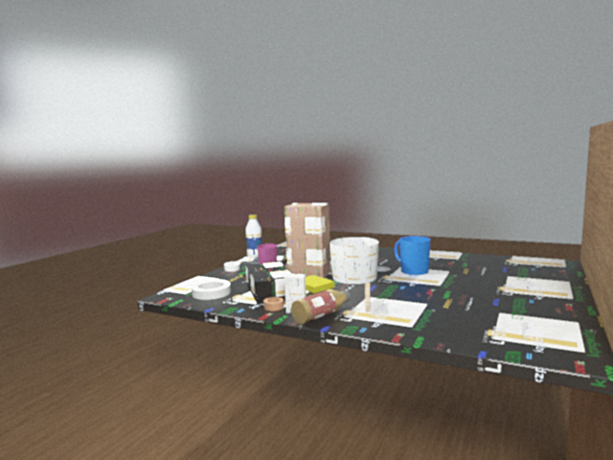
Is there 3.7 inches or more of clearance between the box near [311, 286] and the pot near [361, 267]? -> no
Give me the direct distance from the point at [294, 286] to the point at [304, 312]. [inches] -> approximately 3.6 inches
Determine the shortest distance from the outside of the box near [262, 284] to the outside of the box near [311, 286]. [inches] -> approximately 1.0 inches
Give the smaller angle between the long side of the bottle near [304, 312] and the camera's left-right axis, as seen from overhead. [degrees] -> approximately 42 degrees
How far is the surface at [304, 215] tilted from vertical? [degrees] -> approximately 0 degrees
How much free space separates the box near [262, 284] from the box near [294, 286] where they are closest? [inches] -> approximately 2.6 inches
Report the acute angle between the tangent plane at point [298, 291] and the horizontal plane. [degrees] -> approximately 89 degrees
